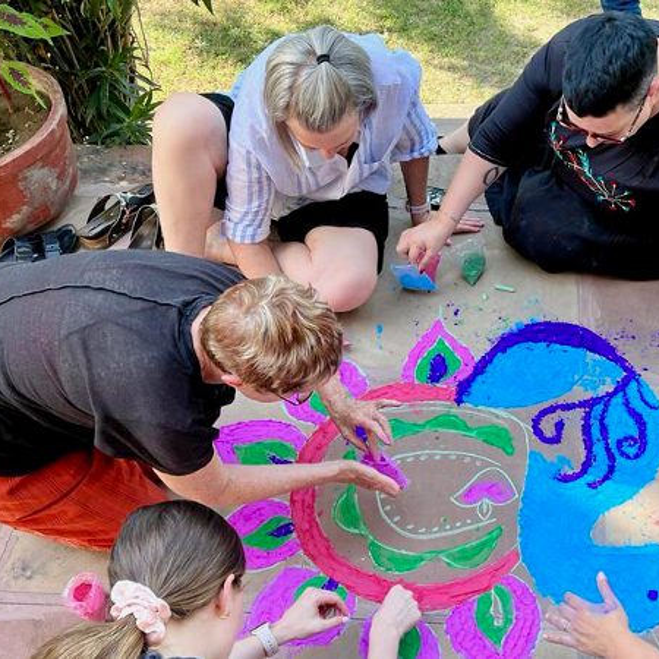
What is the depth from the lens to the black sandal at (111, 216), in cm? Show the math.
Opposite edges: (79, 241), (153, 188)
Actual size across the line of sight: about 30.6 cm
Size in pixels = sqrt((153 - 79)^2 + (241 - 188)^2) = 91 px
Focal length: about 930 px
Distance = focal length * actual size / size in pixels = 930 * 30.6 / 91 = 312.7 cm
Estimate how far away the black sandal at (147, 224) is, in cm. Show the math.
Opposite edges: (146, 205), (146, 249)
Actual size across the line of sight: about 14.5 cm
Size in pixels = 249 - 205 = 44 px
Distance = focal length * actual size / size in pixels = 930 * 14.5 / 44 = 306.5 cm
